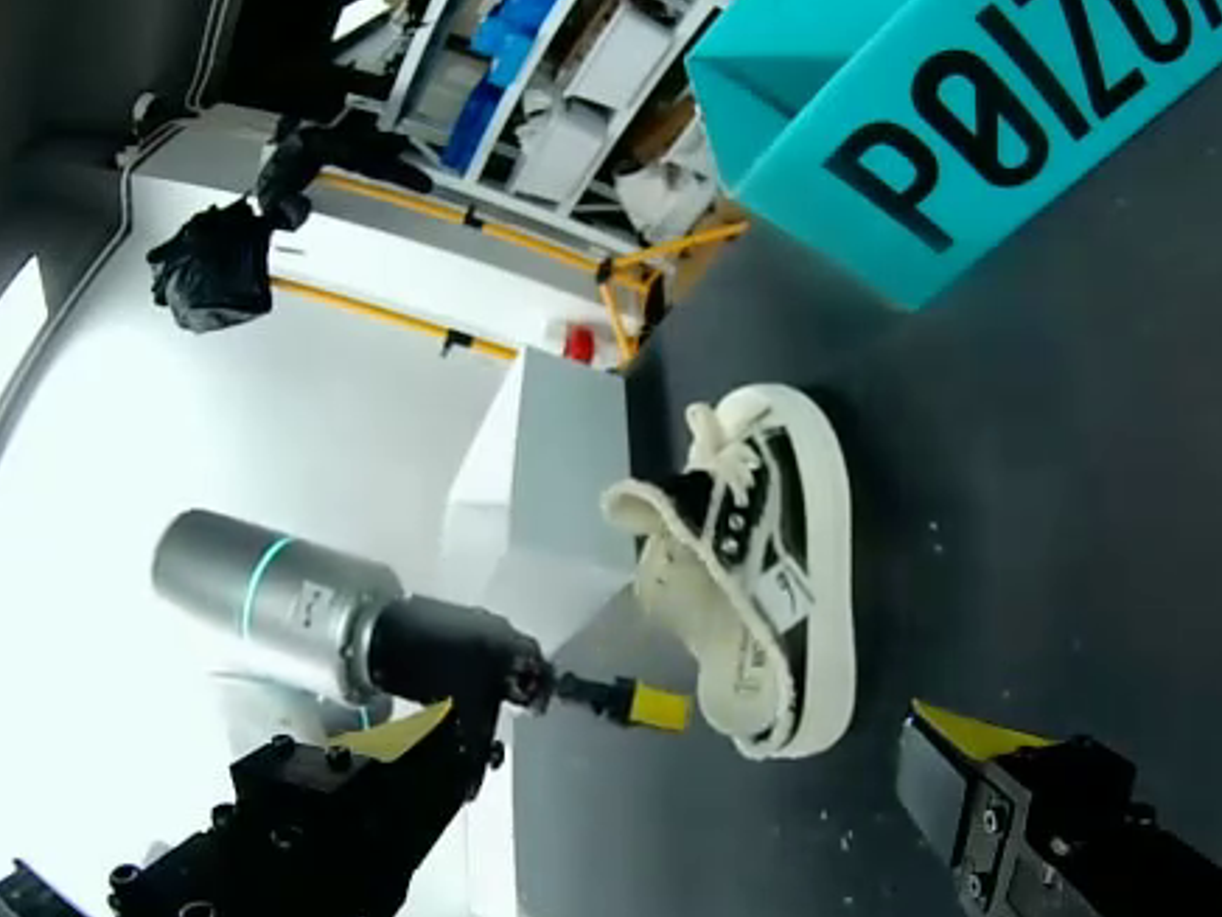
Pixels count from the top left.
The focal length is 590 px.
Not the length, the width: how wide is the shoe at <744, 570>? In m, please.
roughly 0.134 m
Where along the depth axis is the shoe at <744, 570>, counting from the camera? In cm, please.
roughly 33.9 cm
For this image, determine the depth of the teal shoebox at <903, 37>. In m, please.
roughly 0.198 m
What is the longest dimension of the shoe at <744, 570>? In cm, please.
roughly 23.8 cm
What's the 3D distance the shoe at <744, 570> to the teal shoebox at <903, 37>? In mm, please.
roughly 300 mm
